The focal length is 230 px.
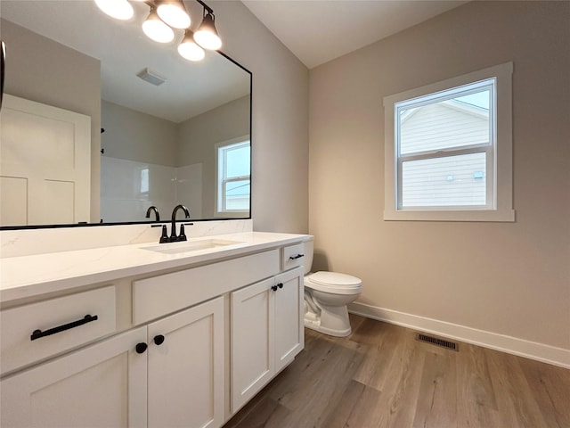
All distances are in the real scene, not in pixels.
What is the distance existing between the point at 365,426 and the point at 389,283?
4.13 feet

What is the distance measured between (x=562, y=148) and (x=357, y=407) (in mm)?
2065

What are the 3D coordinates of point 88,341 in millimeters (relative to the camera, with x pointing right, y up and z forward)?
(-543, -353, 642)

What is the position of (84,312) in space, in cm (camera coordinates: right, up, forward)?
(-54, -27, 63)

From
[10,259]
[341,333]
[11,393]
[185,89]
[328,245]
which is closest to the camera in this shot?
[11,393]

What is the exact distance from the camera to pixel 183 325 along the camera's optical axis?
2.83ft

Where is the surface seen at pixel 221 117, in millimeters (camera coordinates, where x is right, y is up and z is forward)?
(-459, 696, 1672)

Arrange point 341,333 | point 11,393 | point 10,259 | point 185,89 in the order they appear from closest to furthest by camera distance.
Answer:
1. point 11,393
2. point 10,259
3. point 185,89
4. point 341,333

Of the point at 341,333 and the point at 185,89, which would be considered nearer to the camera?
the point at 185,89

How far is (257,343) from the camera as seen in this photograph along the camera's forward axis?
1172mm

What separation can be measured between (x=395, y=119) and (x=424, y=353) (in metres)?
1.92

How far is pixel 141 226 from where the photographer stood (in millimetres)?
1241

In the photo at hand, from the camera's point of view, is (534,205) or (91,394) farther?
(534,205)

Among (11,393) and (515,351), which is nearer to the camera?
(11,393)

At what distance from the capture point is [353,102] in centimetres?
234

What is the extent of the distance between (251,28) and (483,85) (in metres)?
1.89

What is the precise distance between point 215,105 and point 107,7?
0.68m

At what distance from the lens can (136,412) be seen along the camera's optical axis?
2.41 ft

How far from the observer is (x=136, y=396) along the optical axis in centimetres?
74

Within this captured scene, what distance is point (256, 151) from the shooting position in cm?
194

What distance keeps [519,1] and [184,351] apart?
295 cm

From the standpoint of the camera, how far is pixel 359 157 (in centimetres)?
230

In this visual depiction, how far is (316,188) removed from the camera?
2.59 m
